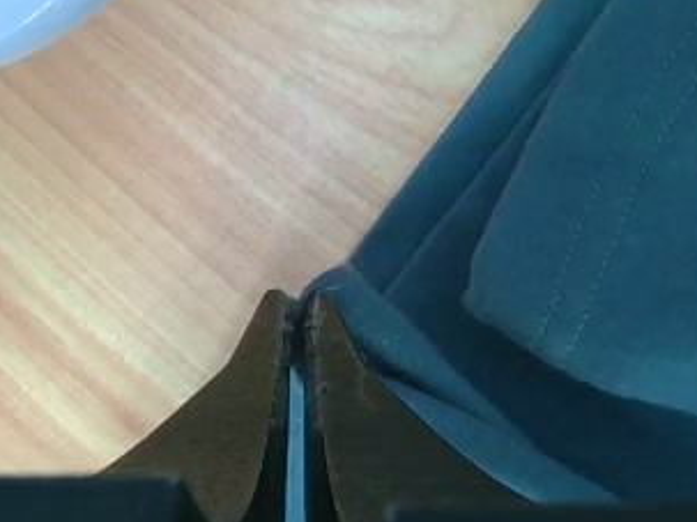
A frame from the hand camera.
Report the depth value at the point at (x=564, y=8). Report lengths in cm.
Around 16.1 cm
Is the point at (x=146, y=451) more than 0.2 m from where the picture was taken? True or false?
False
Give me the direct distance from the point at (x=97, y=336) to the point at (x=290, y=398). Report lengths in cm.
Around 12.2 cm
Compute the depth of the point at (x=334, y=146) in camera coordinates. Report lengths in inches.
Around 7.2 in
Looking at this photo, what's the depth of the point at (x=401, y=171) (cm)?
Around 18.1 cm
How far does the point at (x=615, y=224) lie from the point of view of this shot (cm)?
Around 16.4 cm
